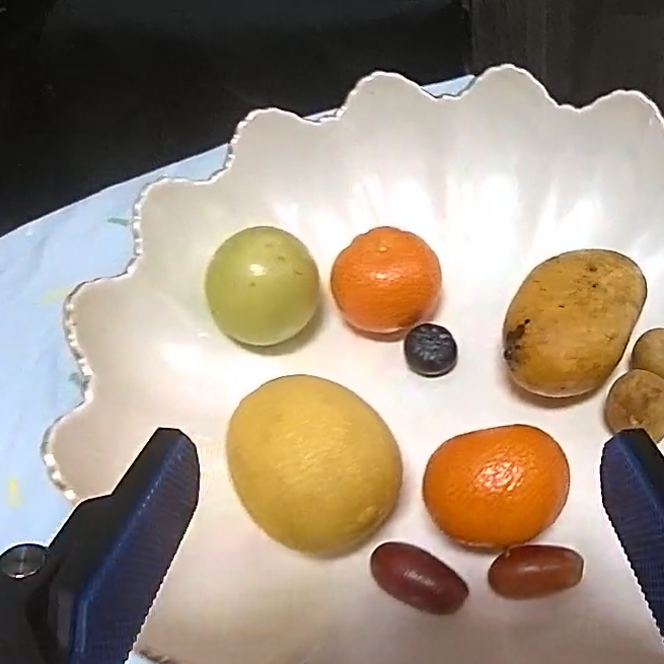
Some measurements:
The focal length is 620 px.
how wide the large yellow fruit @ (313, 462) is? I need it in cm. 5.8 cm
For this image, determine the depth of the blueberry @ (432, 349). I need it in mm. 245 mm
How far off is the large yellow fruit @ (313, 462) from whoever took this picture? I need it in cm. 17.5 cm
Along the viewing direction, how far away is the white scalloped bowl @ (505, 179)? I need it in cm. 29.4 cm
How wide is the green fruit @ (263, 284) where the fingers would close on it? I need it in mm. 47 mm
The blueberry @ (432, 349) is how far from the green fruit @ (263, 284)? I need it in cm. 7.1 cm
